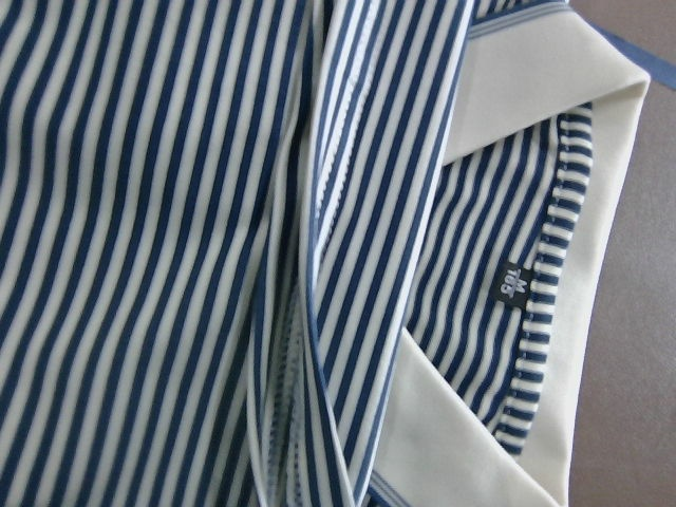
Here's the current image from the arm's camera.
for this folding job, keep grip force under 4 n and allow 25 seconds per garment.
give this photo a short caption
striped shirt with a cream collar

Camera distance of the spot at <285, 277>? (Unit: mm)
142 mm

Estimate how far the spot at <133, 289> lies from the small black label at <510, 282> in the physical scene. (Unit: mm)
119 mm

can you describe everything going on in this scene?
a navy and cream striped garment is laid out on a brownish surface, with its fabric folded and bunched up through the middle. on the right there's a plain cream collar, and inside it a small black tag reads m and 165. a bit of something blue shows at the top right corner.

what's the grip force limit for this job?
the grip force should stay under 4 n.

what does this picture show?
it shows a close-up of a navy and cream striped top with a cream collar, lying on a brownish surface.

